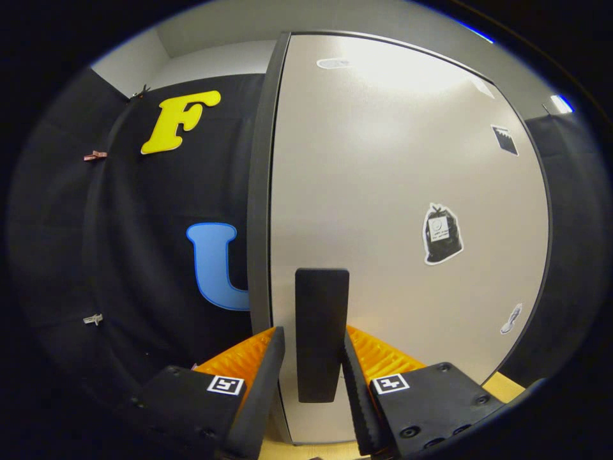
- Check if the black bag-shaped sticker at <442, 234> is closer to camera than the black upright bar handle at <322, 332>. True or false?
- false
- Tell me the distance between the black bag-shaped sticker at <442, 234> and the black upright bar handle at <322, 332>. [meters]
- It's about 0.122 m.
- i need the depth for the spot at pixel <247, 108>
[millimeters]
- Somewhere near 616 mm.
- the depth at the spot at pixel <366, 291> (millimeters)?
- Depth: 136 mm.
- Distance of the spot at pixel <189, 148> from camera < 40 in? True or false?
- true
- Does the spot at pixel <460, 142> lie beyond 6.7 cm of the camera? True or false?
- true
